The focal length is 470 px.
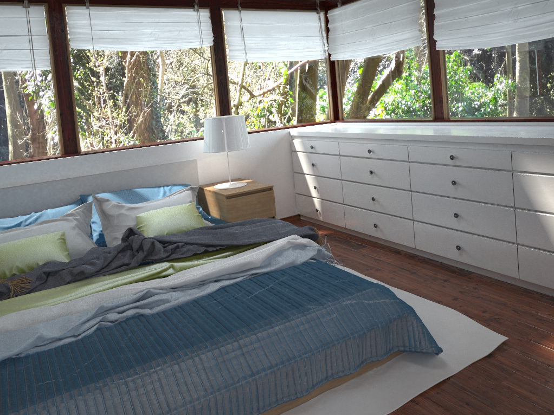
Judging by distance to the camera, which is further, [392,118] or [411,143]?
[392,118]

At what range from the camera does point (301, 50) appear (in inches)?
182

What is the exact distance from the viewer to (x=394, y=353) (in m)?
2.25

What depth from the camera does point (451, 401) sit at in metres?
1.97

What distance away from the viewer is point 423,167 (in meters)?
3.25

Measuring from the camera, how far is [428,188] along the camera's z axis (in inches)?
128

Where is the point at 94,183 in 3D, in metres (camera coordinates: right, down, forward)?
(-1.42, -0.18, 3.71)

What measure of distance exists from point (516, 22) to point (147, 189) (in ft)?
9.75

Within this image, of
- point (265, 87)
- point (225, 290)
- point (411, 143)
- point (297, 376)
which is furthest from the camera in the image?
point (265, 87)

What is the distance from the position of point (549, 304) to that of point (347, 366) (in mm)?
1298

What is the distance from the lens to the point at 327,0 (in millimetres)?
4689

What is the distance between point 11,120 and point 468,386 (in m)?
3.39

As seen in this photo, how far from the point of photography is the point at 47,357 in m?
1.95

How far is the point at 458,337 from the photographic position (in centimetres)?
237

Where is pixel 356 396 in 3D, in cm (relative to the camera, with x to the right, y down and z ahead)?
(31, 73, 203)

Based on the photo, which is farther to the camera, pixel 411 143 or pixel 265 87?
pixel 265 87

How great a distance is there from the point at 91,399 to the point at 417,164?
2.43m

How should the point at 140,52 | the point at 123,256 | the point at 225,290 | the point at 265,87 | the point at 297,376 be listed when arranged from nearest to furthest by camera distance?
the point at 297,376
the point at 225,290
the point at 123,256
the point at 140,52
the point at 265,87

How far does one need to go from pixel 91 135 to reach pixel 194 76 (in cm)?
103

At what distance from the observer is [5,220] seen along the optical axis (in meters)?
3.26

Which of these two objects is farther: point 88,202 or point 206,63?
point 206,63

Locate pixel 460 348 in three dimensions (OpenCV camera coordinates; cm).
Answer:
(83, 63, 230)

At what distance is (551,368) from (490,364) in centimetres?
23
